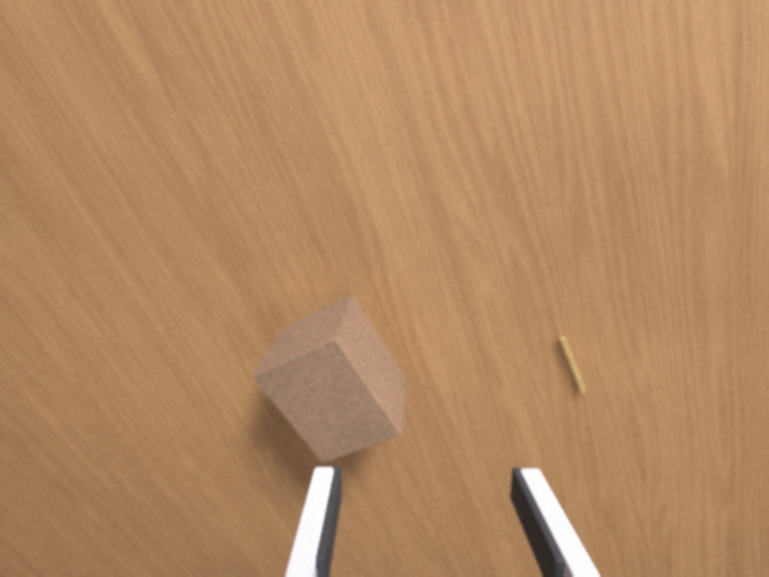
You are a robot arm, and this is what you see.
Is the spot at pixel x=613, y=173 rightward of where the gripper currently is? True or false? True.
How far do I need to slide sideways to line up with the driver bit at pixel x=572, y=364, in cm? It comes to 10.7 centimetres to the right.
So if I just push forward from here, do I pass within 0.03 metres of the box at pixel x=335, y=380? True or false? False.
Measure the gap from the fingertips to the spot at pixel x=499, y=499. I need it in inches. Something like 9.7 inches.
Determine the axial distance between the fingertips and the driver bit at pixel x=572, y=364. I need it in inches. Roughly 5.5 inches.
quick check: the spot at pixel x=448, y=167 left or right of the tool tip Easy: right.
